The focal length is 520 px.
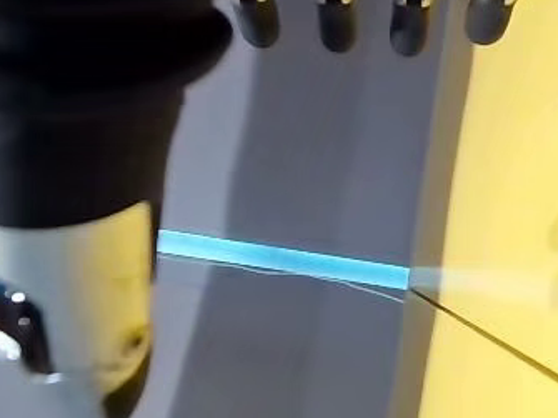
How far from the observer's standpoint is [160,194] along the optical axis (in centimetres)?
8.6

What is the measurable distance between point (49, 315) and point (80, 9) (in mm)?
46

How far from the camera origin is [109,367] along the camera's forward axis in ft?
0.306

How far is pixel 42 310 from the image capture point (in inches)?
3.26

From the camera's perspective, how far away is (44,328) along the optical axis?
0.085m

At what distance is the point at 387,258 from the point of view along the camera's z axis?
80.9 cm

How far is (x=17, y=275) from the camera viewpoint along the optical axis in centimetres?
7.9

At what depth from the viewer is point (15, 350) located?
0.088m

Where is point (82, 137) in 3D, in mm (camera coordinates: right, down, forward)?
(-23, -9, 67)

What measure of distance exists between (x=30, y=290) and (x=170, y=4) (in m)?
0.045

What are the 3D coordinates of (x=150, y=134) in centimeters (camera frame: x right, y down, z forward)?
(-1.7, -1.0, 7.2)

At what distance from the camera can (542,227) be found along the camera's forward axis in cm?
23.8

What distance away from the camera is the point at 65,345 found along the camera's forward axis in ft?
0.287

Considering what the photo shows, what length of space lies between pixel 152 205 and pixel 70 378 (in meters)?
0.032

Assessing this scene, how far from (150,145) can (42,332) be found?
1.33 inches

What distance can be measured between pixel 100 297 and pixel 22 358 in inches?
0.68

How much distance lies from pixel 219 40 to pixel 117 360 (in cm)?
5.5

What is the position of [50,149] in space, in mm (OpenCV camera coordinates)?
(-27, -7, 68)
